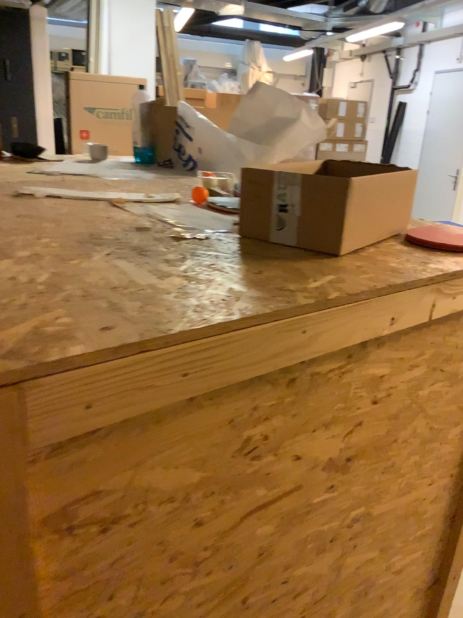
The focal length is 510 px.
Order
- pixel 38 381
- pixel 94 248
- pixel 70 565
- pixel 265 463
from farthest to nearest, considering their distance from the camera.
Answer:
pixel 94 248
pixel 265 463
pixel 70 565
pixel 38 381

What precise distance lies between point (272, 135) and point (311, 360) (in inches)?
59.7

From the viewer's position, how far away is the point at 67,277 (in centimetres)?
62

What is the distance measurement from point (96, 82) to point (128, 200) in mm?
3327

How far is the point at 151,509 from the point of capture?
570mm

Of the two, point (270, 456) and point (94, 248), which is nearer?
point (270, 456)

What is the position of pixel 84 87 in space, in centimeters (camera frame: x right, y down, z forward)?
(-114, -168, 402)

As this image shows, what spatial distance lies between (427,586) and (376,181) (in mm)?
945

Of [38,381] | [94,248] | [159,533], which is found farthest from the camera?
[94,248]

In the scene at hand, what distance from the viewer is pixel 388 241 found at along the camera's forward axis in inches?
36.5

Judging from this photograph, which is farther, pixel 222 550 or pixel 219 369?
pixel 222 550

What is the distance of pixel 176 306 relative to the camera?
553mm

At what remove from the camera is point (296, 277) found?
0.69 metres

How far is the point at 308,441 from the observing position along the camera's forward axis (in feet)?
2.35

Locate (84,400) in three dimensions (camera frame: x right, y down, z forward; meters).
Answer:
(-0.13, 0.09, 0.45)

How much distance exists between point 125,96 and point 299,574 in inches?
158

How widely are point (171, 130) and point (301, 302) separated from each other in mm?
1846

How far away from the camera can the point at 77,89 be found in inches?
157

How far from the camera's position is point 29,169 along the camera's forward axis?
65.9 inches

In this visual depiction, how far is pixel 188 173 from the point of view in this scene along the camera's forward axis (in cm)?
201

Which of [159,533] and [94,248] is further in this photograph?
[94,248]

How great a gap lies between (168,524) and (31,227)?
545mm

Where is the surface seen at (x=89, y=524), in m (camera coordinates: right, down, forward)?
(-0.14, 0.22, 0.52)
